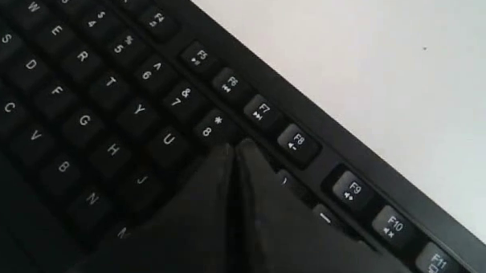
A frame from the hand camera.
[request] To line the tool tip up with the keyboard at 77,66, do you move up or down in the image?
[reply] Shift up, then it points at the keyboard at 77,66.
[request] need to line the fingers up with the keyboard at 77,66, which way, left or right?
[reply] Left for the keyboard at 77,66.
[request] Quick check: fingertips to the keyboard at 77,66, along the approach axis, how far? (in centimeters)
[reply] 7.3 centimetres.
